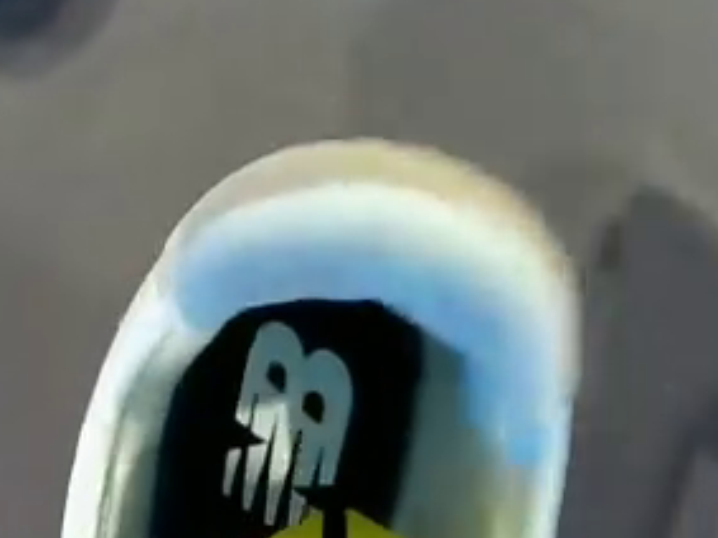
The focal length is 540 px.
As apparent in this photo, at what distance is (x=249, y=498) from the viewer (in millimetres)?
120

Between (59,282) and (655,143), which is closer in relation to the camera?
(59,282)

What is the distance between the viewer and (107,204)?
160 millimetres

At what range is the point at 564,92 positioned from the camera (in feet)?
0.61

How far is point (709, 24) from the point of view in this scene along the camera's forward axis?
0.21m

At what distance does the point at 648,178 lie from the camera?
0.19 metres

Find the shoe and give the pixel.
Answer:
(366, 216)

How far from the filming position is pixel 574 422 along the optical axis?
170 millimetres

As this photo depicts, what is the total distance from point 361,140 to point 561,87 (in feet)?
0.27

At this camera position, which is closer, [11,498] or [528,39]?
[11,498]

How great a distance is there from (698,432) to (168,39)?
25.2 centimetres

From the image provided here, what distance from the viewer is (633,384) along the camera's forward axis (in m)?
0.17

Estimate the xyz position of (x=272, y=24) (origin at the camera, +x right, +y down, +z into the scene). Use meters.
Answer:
(-0.030, -0.088, 0.176)

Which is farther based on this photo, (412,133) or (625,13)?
(625,13)

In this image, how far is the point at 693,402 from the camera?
0.584 feet

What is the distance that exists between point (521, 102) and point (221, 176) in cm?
10.9

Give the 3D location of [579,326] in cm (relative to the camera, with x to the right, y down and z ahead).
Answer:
(7.7, 1.9, 17.4)

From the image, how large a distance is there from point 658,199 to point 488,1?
10.2cm
